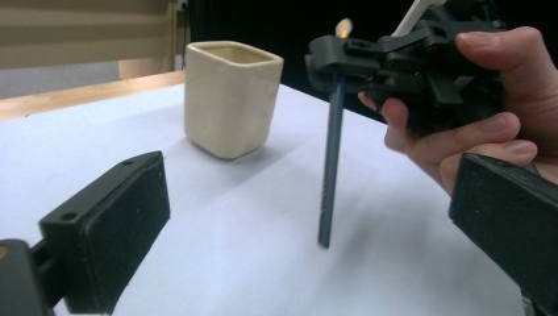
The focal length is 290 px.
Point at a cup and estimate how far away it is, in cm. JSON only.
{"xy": [233, 70], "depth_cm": 26.1}
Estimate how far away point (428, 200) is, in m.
0.33
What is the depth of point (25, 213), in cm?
21.3
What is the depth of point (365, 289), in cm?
21.5
